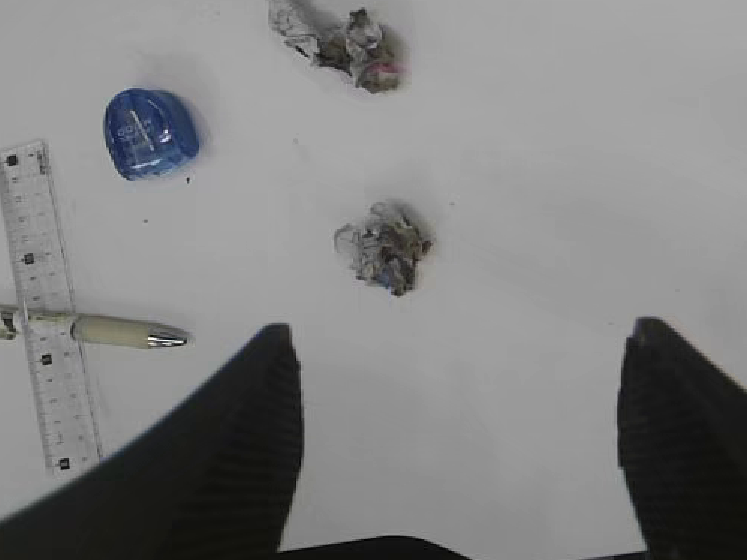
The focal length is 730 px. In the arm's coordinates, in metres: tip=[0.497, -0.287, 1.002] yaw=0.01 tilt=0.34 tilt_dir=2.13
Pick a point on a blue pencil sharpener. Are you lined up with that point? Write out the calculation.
Blue pencil sharpener: pixel (148, 126)
Where the gripper would land: (533, 179)
Error right in the picture ~ -0.174 m
Error up in the picture ~ 0.024 m
Picture right, in the arm's axes = (cos(yaw), sin(yaw)) = (cos(0.01), sin(0.01)) = (1.000, 0.010)
Picture up, in the arm's axes = (-sin(yaw), cos(yaw)) = (-0.010, 1.000)
Move = error right * picture right + error up * picture up = -0.174 * (1.000, 0.010) + 0.024 * (-0.010, 1.000) = (-0.174, 0.022) m
Target = tip + move = (0.497, -0.287) + (-0.174, 0.022) = (0.323, -0.265) m
Distance to move = sqrt((-0.174)**2 + 0.022**2) = 0.175 m
Lined up (within 0.02 m)? 0.175 >= 0.02, so no
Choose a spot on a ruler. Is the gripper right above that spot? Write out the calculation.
Ruler: pixel (42, 276)
Where the gripper would land: (533, 179)
Error right in the picture ~ -0.242 m
Error up in the picture ~ -0.052 m
Picture right, in the arm's axes = (cos(yaw), sin(yaw)) = (cos(0.01), sin(0.01)) = (1.000, 0.010)
Picture up, in the arm's axes = (-sin(yaw), cos(yaw)) = (-0.010, 1.000)
Move = error right * picture right + error up * picture up = -0.242 * (1.000, 0.010) + (-0.052) * (-0.010, 1.000) = (-0.241, -0.054) m
Target = tip + move = (0.497, -0.287) + (-0.241, -0.054) = (0.256, -0.341) m
Distance to move = sqrt((-0.241)**2 + (-0.054)**2) = 0.247 m
Lined up (within 0.02 m)? 0.247 >= 0.02, so no
